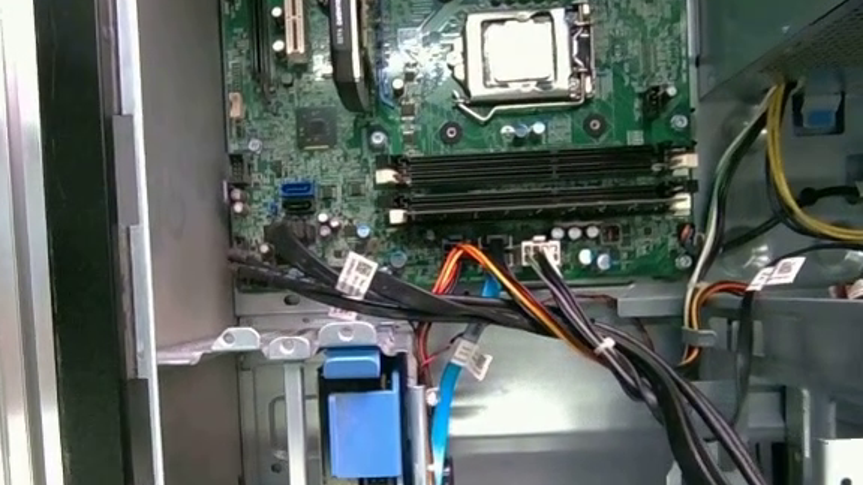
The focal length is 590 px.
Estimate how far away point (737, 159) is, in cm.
29.7
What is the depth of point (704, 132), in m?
0.315
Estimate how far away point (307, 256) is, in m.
0.255
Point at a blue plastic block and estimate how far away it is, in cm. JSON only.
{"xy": [348, 363], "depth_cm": 17.6}
